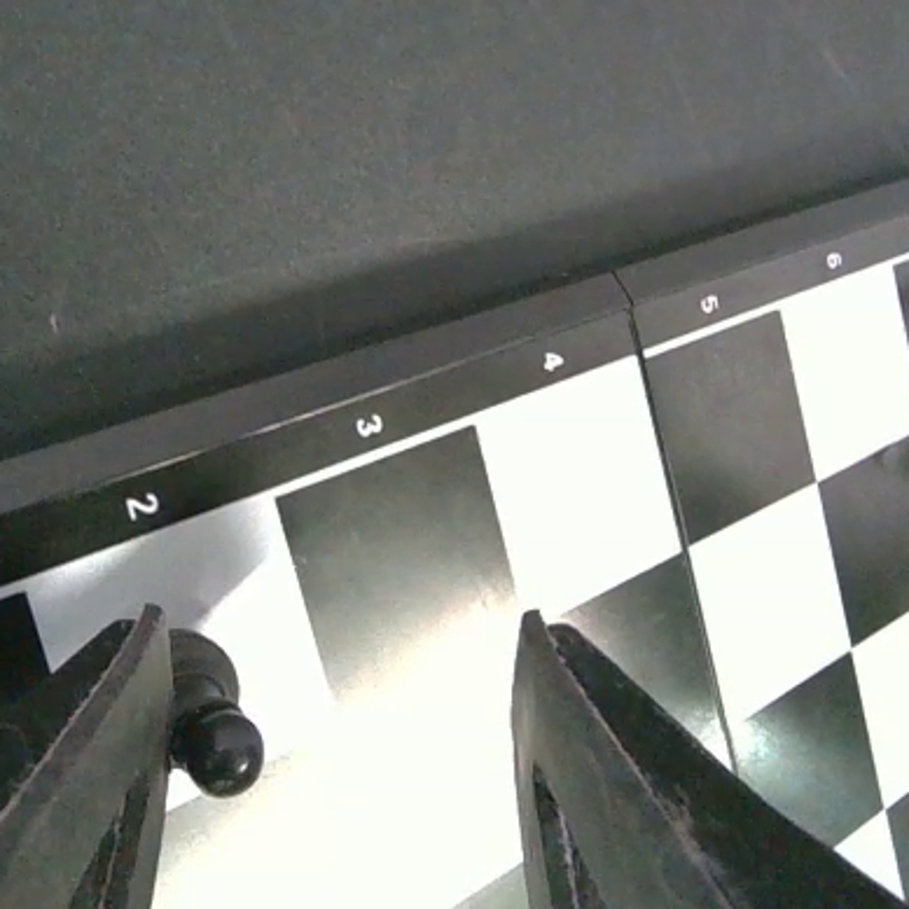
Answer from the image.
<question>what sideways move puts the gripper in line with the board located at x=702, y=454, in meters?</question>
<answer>About 0.057 m to the right.</answer>
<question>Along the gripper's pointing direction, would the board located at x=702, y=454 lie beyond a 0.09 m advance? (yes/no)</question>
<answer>No</answer>
